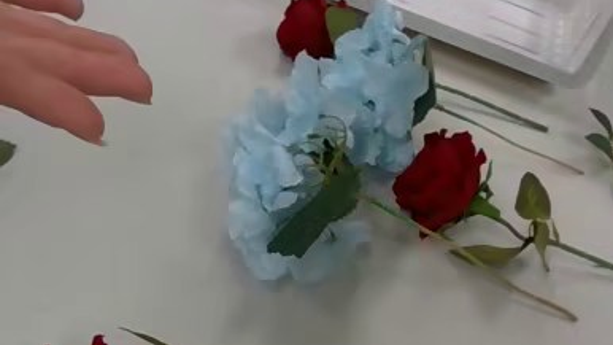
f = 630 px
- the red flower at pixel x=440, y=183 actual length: 83 mm
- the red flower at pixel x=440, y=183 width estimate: 57 mm
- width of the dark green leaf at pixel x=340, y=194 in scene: 20 mm
